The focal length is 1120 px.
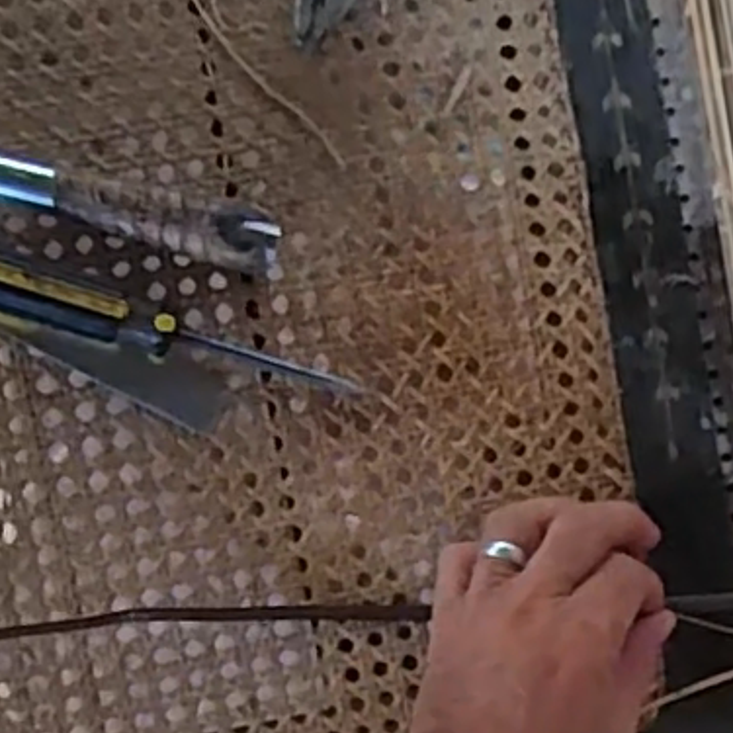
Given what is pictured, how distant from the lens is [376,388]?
465mm

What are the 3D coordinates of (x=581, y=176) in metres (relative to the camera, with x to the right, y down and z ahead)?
(0.091, -0.079, 0.488)

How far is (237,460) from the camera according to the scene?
1.487 feet

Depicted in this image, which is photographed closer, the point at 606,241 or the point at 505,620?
the point at 505,620

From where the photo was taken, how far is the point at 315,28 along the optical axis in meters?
0.460

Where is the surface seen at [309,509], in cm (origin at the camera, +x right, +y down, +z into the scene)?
(-2.3, 5.9, 45.6)

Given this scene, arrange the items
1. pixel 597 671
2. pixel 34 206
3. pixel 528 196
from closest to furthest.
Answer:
pixel 597 671 → pixel 34 206 → pixel 528 196

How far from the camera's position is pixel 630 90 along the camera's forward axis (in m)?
0.496

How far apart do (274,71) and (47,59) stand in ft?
0.295

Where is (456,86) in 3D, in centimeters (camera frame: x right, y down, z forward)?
(3.7, -11.5, 48.4)

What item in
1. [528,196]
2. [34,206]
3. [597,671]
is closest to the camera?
[597,671]

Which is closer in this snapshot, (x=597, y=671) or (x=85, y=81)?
(x=597, y=671)

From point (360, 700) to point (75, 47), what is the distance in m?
0.289

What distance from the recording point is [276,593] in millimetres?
451

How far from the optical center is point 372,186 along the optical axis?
1.552 feet

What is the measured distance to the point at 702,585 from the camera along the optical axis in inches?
18.86

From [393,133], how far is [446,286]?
6.7 centimetres

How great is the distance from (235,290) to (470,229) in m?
0.102

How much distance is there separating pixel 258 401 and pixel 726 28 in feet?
0.842

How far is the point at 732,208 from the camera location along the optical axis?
1.626 feet

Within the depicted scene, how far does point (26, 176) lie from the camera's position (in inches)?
17.28

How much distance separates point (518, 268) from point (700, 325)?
0.084 meters

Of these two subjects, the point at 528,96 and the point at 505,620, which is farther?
the point at 528,96
